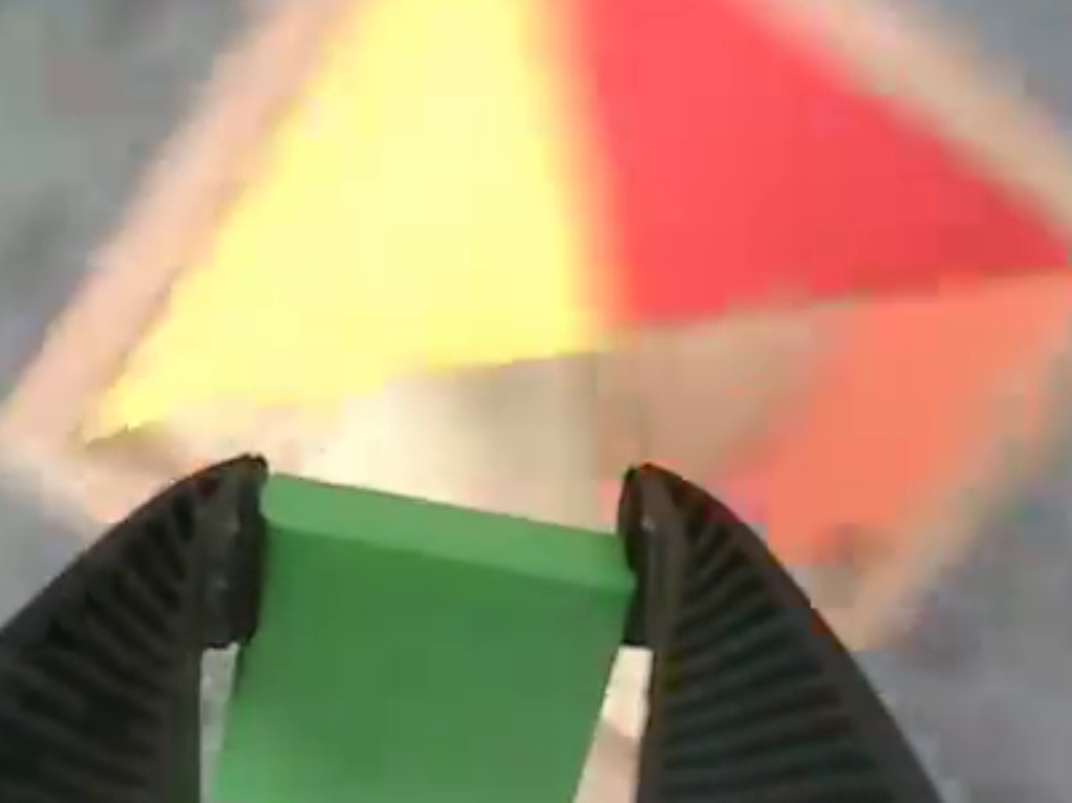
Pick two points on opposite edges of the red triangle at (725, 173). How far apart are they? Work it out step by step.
Physical size ≈ 4.6 cm
Opposite edges: (616, 311), (821, 52)
Size in the image = √((821 - 616)² + (311 - 52)²) = 330 px
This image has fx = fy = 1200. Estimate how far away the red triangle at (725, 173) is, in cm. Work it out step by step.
Depth = focal length × physical size / size in the image = 1200 × 4.6 / 330 = 16.7 cm
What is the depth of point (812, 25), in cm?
16.6
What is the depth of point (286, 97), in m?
0.159
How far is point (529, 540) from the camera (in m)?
0.127
